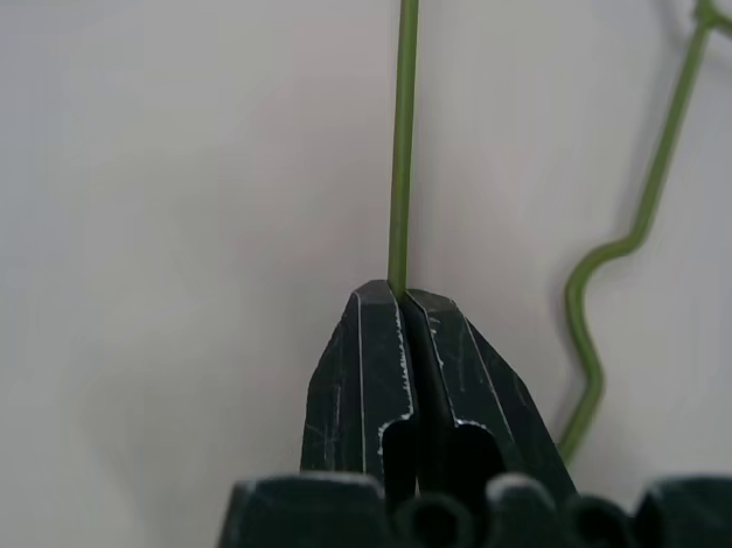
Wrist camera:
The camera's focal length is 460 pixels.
Would the surface at (569,349) be farther from the viewpoint than the surface at (340,330)?
[A] No [B] Yes
[B] Yes

Would the surface at (441,372) be farther from the viewpoint than the surface at (518,335)?
[A] Yes [B] No
[B] No

Would the surface at (92,442) be farther from the viewpoint than the surface at (631,149)?
[A] Yes [B] No
[B] No

Depth reading at the surface at (390,327)?
[A] 21.9 inches [B] 11.0 inches [C] 2.8 inches [D] 5.6 inches
[C] 2.8 inches

Estimate the distance that separates the surface at (631,149) and the surface at (92,442).
[A] 9.8 inches [B] 5.5 inches [C] 17.5 inches
[B] 5.5 inches

